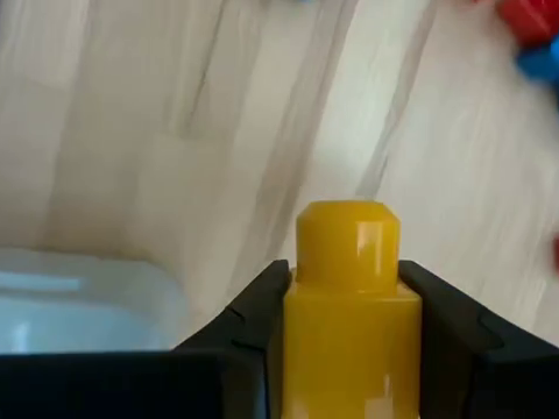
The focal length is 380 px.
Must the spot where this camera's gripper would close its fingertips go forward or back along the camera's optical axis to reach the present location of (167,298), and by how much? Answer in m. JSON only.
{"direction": "forward", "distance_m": 0.100}

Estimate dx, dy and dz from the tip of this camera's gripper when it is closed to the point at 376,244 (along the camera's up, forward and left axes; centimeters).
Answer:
(1.1, -2.7, -0.2)

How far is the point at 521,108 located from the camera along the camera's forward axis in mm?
232

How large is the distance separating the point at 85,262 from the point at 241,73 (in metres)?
0.147

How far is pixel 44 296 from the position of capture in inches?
7.51

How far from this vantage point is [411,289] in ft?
0.281

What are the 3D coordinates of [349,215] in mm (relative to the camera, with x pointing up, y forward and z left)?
(-1, 81, -15)

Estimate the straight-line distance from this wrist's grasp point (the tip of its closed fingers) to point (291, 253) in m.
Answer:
0.135

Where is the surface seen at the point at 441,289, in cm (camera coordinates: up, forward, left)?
(-1.8, 8.1, -3.6)

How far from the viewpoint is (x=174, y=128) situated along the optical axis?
22.8 cm

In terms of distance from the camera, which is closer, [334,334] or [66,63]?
[334,334]

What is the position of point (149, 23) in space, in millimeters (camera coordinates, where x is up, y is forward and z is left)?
(106, 219, 74)

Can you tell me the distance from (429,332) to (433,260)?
182mm

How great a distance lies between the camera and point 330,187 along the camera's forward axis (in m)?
0.236

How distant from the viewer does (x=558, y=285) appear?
0.821 feet

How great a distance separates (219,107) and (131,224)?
0.089 metres

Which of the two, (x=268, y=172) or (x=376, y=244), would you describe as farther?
(x=268, y=172)

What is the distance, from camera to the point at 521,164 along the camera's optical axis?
0.237m

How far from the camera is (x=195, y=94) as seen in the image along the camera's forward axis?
0.226 meters

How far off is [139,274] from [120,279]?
13mm

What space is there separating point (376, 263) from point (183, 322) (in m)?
0.186

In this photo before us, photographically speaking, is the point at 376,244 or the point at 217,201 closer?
the point at 376,244

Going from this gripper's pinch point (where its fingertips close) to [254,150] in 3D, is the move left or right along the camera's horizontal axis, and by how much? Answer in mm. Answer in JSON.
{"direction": "left", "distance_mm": 34}

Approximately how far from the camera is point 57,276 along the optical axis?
0.210 meters

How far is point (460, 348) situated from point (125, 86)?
222mm
